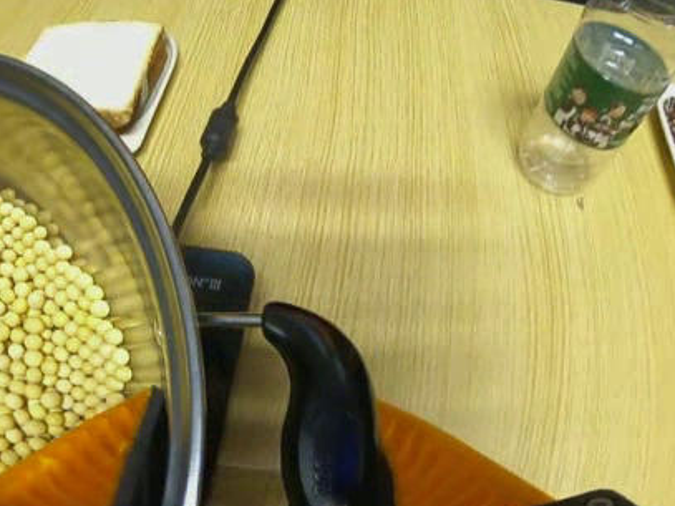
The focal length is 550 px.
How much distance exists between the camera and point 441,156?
0.366 m

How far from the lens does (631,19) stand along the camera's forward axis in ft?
0.713

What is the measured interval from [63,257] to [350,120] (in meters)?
0.252

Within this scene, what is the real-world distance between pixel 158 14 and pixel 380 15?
0.214 m

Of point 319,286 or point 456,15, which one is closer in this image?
point 319,286

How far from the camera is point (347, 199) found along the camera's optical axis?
0.344 m

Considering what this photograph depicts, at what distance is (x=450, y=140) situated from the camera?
375 millimetres

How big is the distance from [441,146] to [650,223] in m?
0.177

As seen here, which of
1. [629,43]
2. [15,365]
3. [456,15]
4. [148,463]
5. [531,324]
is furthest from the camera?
[456,15]

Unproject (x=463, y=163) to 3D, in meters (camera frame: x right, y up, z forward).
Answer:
(0.091, 0.069, 0.365)

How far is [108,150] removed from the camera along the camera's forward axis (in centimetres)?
13.4

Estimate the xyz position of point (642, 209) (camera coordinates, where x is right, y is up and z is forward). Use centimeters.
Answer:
(23.5, 2.6, 36.0)

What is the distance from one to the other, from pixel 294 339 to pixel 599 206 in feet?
1.007

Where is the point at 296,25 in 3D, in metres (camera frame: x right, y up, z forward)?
(-0.032, 0.227, 0.431)

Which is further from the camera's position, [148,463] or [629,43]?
[629,43]

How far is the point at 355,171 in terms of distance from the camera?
0.356 m

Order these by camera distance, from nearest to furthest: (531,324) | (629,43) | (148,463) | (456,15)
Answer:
(148,463) → (629,43) → (531,324) → (456,15)

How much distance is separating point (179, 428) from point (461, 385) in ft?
0.713

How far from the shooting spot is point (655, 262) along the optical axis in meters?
0.339

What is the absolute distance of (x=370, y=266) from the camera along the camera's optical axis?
0.322 meters

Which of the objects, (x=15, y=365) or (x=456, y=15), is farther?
(x=456, y=15)

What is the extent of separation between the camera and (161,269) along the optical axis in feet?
0.401

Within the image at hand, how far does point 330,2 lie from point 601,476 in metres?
0.487
